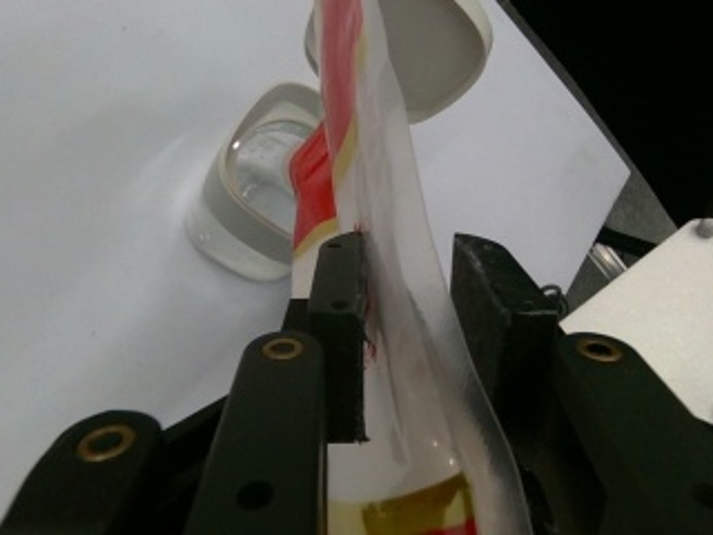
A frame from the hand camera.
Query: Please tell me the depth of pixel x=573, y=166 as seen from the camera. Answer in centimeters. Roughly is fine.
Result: It's roughly 46 cm from the lens.
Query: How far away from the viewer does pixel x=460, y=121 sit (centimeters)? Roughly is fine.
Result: It's about 41 cm away.
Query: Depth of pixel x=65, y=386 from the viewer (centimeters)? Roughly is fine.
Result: Maybe 25 cm.
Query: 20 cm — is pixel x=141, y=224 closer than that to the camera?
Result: No
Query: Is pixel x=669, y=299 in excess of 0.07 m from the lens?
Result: Yes
